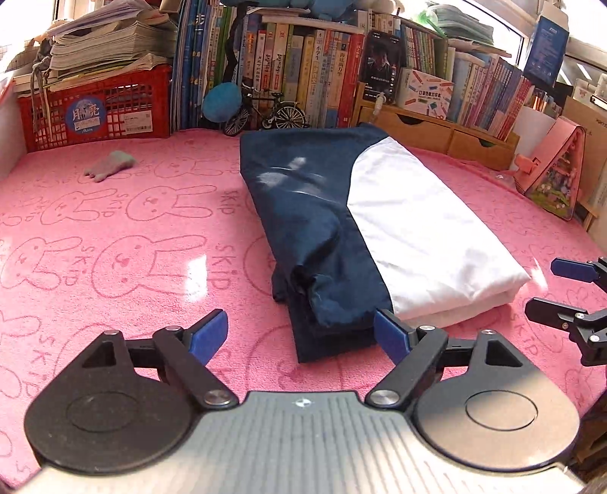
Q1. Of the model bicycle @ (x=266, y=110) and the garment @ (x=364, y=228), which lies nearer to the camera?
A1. The garment

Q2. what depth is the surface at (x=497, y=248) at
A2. About 22.1 cm

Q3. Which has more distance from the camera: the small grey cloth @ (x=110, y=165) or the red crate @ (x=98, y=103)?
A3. The red crate

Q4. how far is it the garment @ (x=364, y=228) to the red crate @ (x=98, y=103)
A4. About 51.9 cm

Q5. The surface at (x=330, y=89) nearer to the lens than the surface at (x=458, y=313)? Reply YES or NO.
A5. NO

